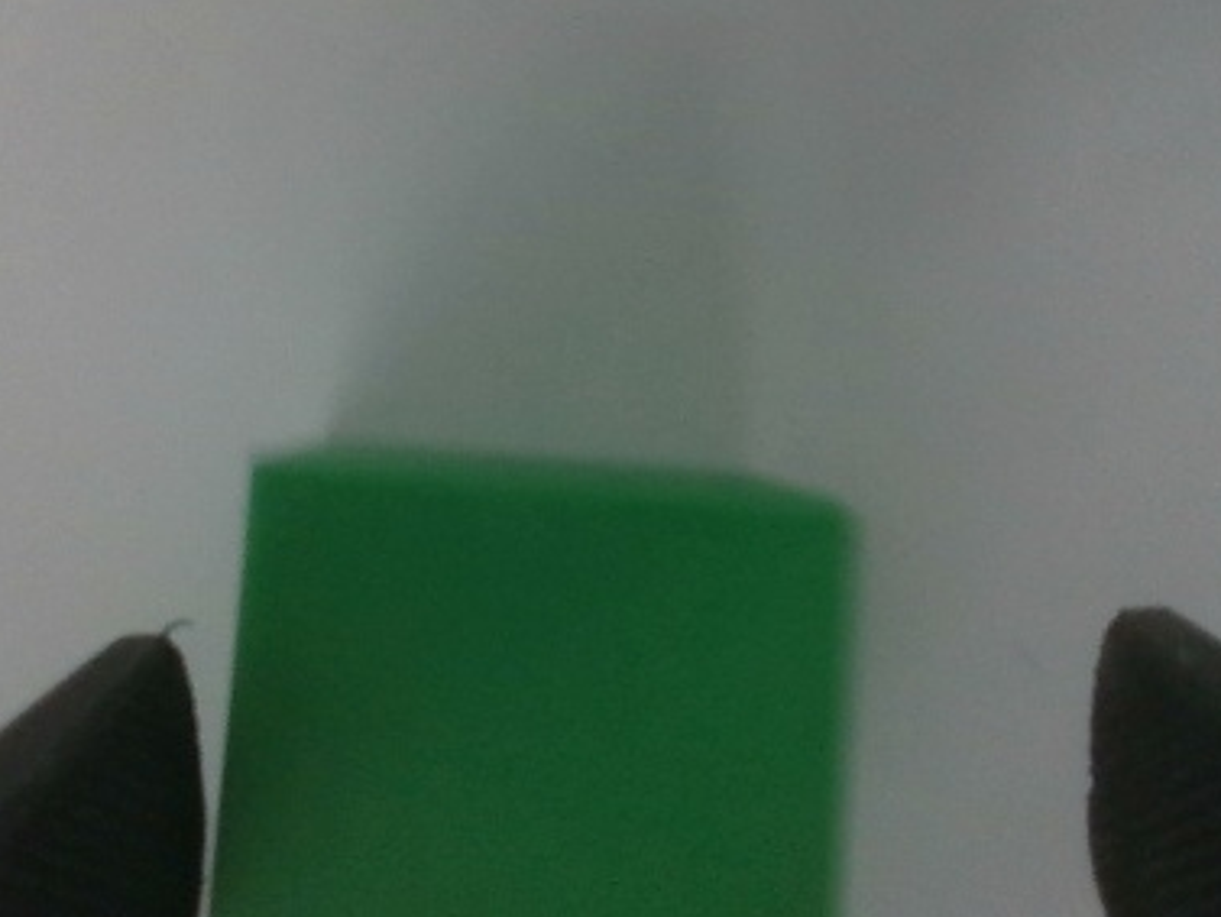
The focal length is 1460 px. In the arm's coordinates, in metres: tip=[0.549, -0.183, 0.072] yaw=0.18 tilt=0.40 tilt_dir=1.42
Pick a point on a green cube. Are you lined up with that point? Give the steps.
Green cube: at (545, 701)
Spot straight below the gripper: (613, 700)
Gap right in the image ≈ -0.006 m
Gap up in the image ≈ 0.000 m
Image right, in the arm's axes = (cos(yaw), sin(yaw)) = (cos(0.18), sin(0.18)) = (0.984, 0.179)
Image up, in the arm's axes = (-sin(yaw), cos(yaw)) = (-0.179, 0.984)
Move = gap right × image right + gap up × image up = -0.006 × (0.984, 0.179) + 0.000 × (-0.179, 0.984) = (-0.006, -0.001) m
Goal = tip + move = (0.549, -0.183) + (-0.006, -0.001) = (0.543, -0.184) m
Distance to move = √((-0.006)² + (-0.001)²) = 0.006 m
Lined up (within 0.02 m)? 0.006 < 0.02, so yes
